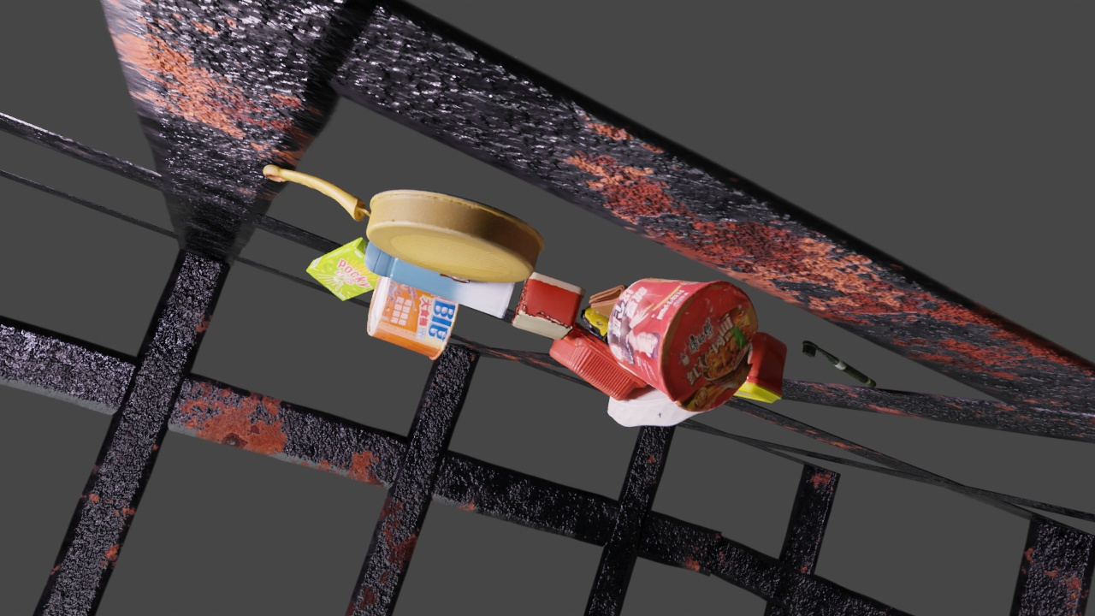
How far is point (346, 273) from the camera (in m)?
1.302
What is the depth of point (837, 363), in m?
0.988
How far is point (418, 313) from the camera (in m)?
1.176
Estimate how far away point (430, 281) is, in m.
1.118
